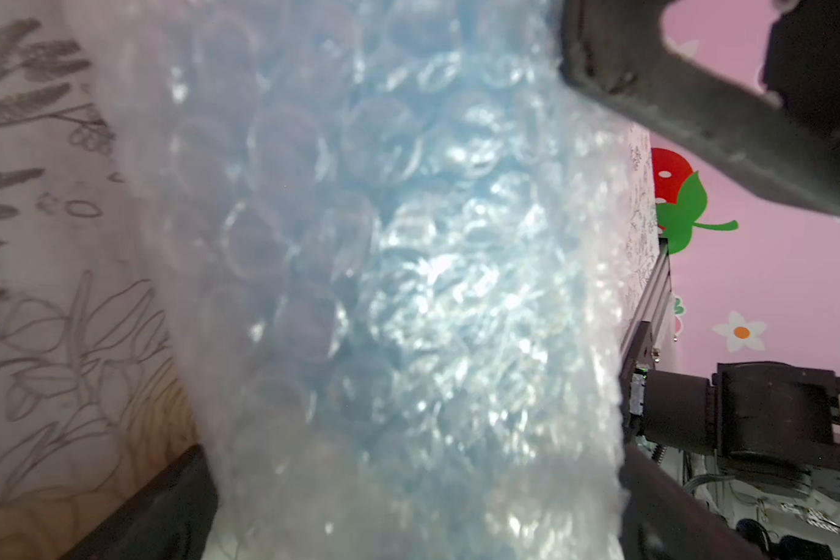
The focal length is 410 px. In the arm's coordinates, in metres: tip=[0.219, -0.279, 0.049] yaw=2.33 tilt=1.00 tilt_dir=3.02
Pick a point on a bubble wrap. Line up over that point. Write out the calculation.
Bubble wrap: pixel (397, 213)
Spot straight below the gripper: (327, 420)
Offset right in the image ≈ -0.035 m, ignoring height (the point only appears right of the landing spot because of the viewpoint)
Offset up in the image ≈ 0.048 m
Image right, in the arm's axes = (cos(yaw), sin(yaw)) = (cos(2.33), sin(2.33)) = (-0.688, 0.725)
Image up, in the arm's axes = (-sin(yaw), cos(yaw)) = (-0.725, -0.688)
Move = offset right × image right + offset up × image up = -0.035 × (-0.688, 0.725) + 0.048 × (-0.725, -0.688) = (-0.011, -0.058) m
Target = tip + move = (0.219, -0.279) + (-0.011, -0.058) = (0.208, -0.337) m
Length of the move = √((-0.011)² + (-0.058)²) = 0.059 m
Already lined up (within 0.02 m)? 0.059 ≥ 0.02, so no
